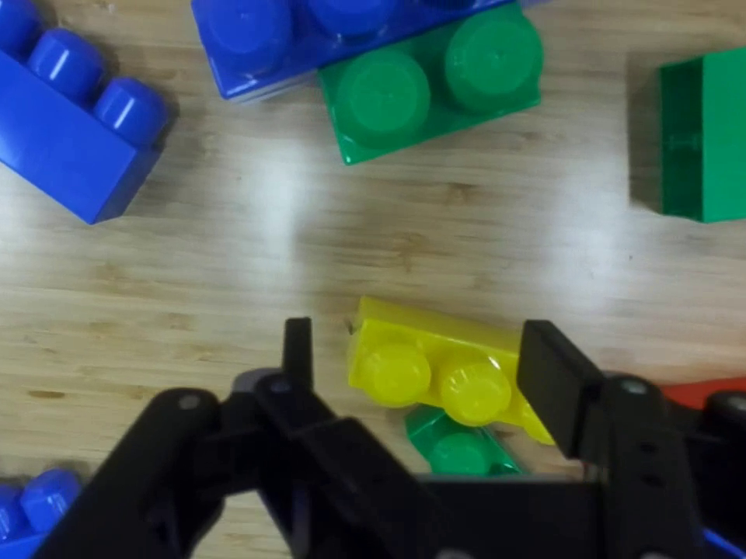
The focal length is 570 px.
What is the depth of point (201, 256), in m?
0.27
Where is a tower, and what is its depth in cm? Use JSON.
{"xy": [294, 35], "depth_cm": 16.5}
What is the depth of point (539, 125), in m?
0.24
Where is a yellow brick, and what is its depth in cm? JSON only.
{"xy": [440, 365], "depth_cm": 22.2}
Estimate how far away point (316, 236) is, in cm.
26.1
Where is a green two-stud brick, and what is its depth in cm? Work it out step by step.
Position in the image: (433, 85)
Endpoints: (331, 117), (542, 48)
Size in the image = √((542 - 331)² + (117 - 48)²) = 222 px
True size ≈ 5.8 cm
Distance = focal length × true size / size in the image = 570 × 5.8 / 222 = 14.9 cm
